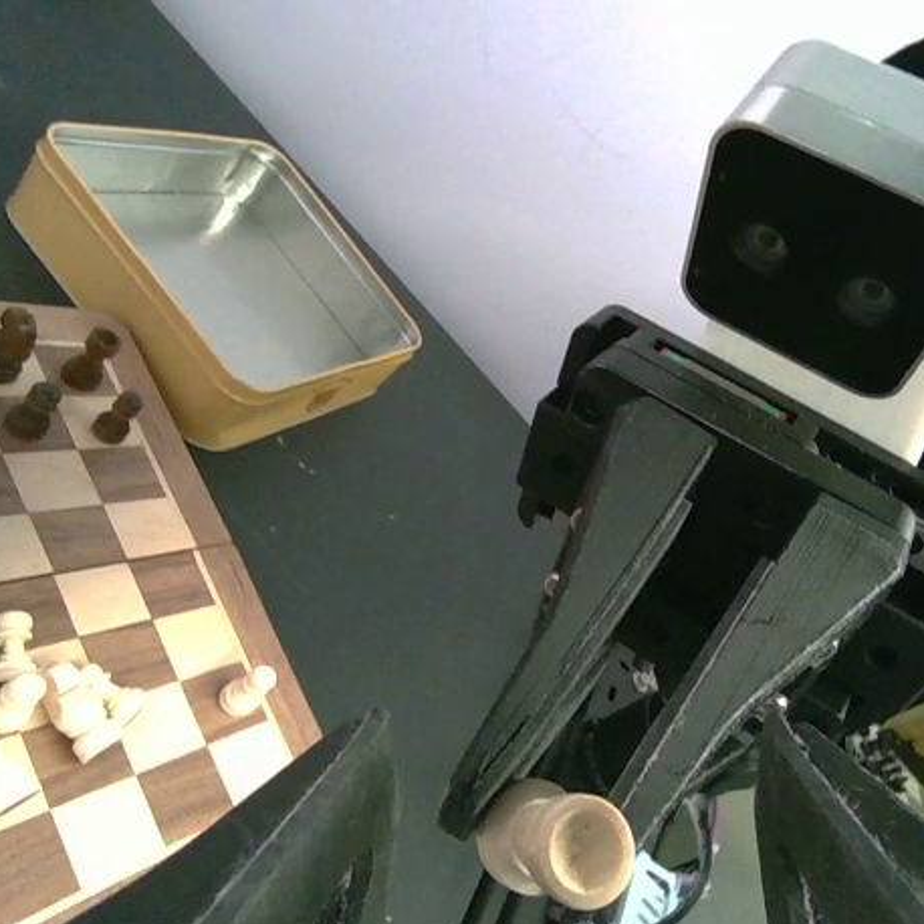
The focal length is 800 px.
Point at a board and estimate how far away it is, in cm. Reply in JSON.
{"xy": [79, 533], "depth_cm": 33.3}
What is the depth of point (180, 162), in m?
0.509
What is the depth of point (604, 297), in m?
0.703
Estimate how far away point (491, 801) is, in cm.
11.8
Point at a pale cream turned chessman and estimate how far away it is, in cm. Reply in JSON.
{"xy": [551, 842], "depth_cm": 10.4}
